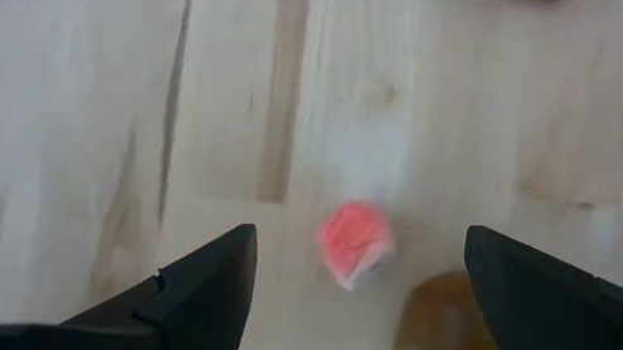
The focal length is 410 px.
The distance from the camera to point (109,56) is 0.166 meters.
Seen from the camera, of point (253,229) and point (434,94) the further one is point (434,94).
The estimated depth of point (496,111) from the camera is 0.160 meters.
